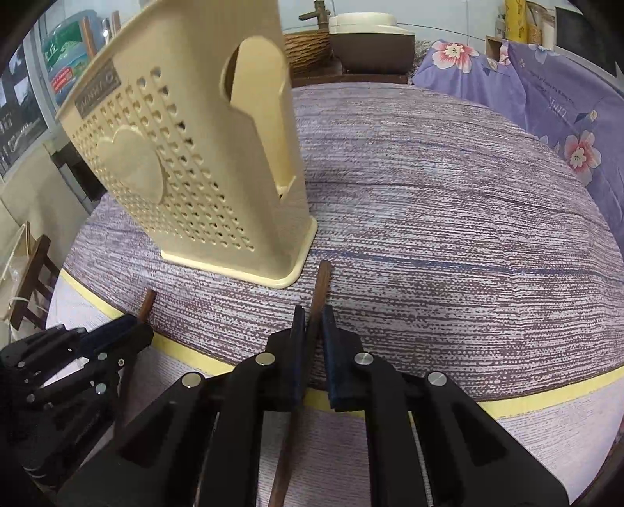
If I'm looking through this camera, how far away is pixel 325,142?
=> 252 millimeters
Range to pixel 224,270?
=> 158 millimeters
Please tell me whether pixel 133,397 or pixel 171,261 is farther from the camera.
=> Pixel 171,261
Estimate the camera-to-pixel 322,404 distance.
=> 103 millimeters
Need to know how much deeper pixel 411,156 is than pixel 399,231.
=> 52 millimeters
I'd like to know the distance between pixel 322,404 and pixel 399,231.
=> 122 millimeters
